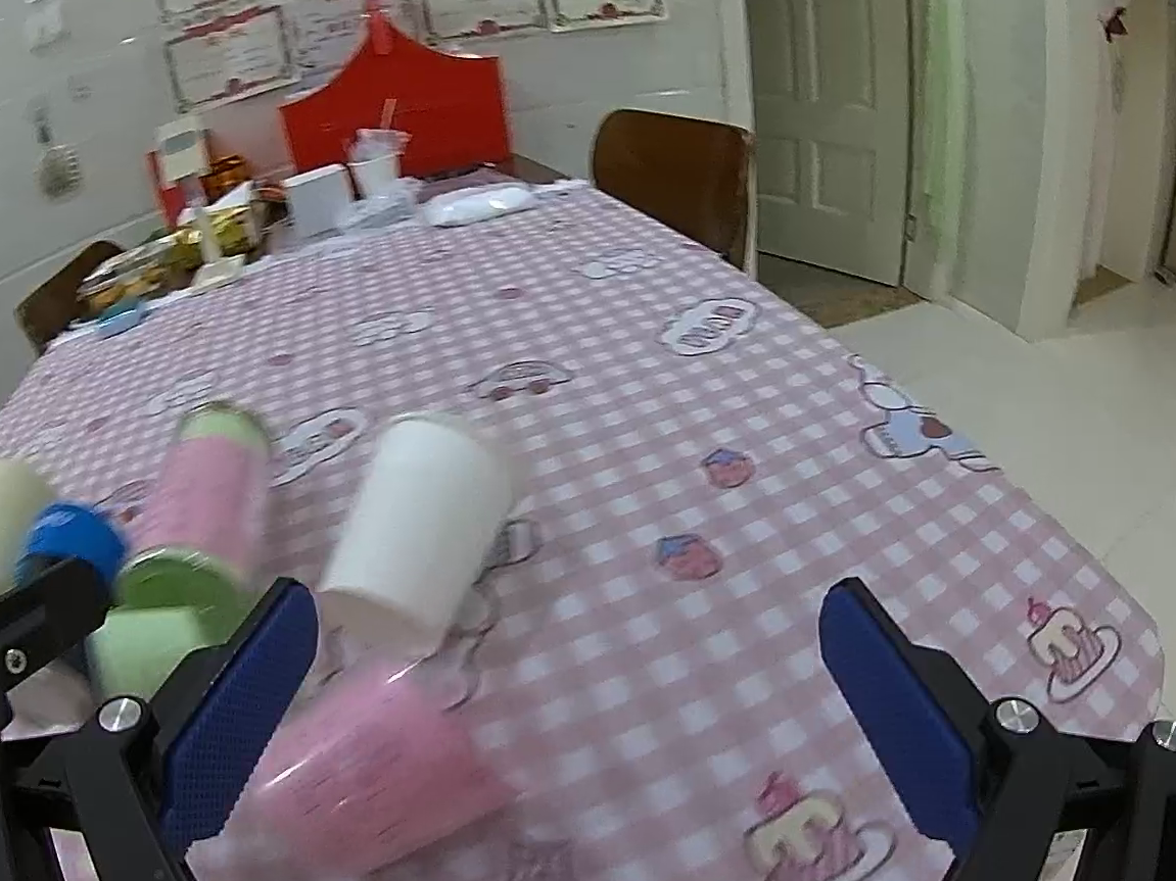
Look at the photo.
Measure the width of the white paper cup located at (440, 486) from the image.

0.058 metres.

Is it the pink cup located at (377, 772) or the white paper cup located at (440, 486) that's farther from the camera?

The white paper cup.

